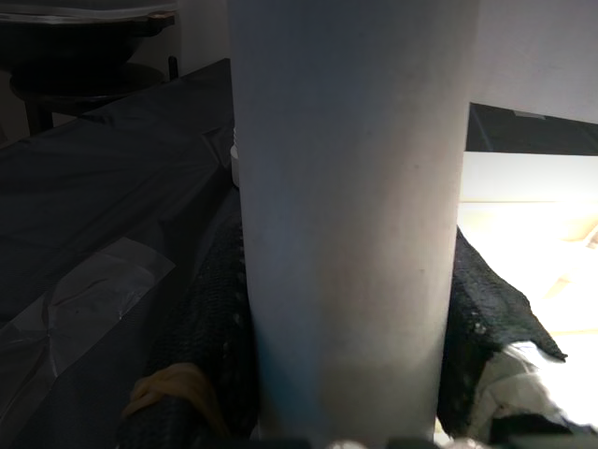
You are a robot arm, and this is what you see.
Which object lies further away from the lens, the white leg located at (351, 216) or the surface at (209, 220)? the surface at (209, 220)
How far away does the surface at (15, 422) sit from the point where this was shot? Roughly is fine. roughly 16cm
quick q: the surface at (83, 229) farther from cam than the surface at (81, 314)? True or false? true
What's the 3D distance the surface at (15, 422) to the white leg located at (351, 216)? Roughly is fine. roughly 19cm
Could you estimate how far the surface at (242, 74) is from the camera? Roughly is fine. roughly 6cm
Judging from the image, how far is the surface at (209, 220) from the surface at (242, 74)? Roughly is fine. roughly 25cm
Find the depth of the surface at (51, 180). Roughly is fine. roughly 32cm
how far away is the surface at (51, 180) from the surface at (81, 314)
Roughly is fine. roughly 17cm
